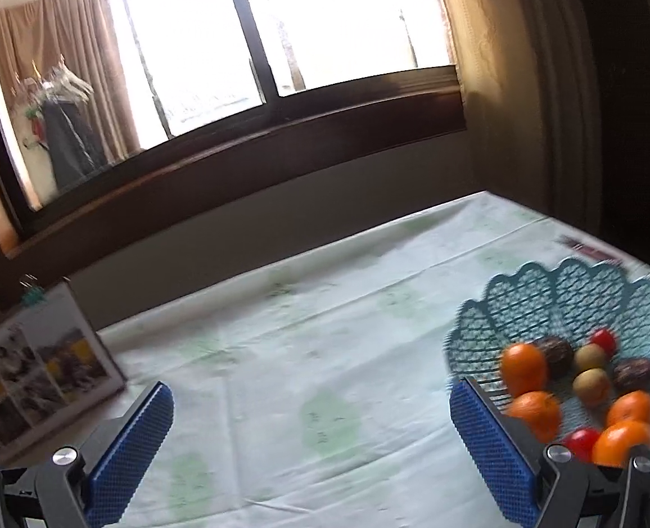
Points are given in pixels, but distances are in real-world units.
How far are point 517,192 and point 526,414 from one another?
768 mm

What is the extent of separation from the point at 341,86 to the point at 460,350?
2.456ft

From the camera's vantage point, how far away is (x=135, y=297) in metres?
0.690

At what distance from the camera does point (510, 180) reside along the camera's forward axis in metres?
0.782

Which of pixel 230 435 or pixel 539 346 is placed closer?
pixel 539 346

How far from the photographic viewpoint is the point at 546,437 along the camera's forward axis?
0.523 ft

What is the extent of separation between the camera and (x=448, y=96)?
2.512 feet

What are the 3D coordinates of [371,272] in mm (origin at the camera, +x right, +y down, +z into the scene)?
(57, 10, 421)

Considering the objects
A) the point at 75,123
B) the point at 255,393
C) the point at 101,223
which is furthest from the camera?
the point at 75,123

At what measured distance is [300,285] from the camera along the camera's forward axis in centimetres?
43.1

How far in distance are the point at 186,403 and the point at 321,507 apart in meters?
0.176

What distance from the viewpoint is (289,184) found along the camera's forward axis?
2.369 ft

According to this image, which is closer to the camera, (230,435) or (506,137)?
(230,435)

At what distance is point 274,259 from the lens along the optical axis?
762mm

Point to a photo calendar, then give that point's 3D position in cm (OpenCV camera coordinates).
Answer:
(29, 369), at (-34.0, 11.6, 27.6)

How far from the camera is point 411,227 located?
0.485 meters

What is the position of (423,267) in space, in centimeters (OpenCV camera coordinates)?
(11.8, 0.4, 40.2)

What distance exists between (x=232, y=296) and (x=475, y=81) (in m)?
0.757
